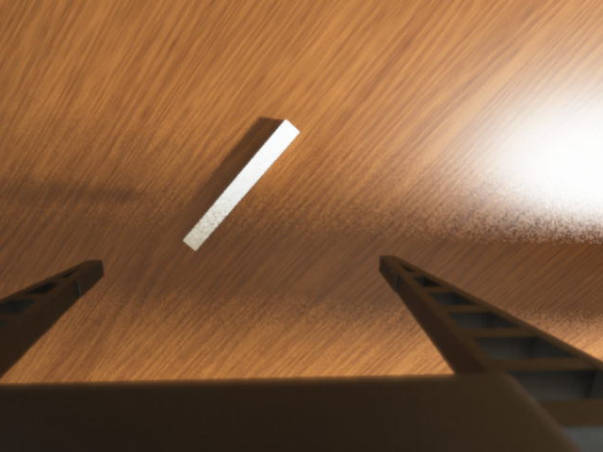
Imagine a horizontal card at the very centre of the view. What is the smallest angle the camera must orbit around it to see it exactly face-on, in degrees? 16
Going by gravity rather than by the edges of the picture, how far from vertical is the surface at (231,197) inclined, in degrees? 90
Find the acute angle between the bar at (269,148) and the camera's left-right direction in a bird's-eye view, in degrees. 47
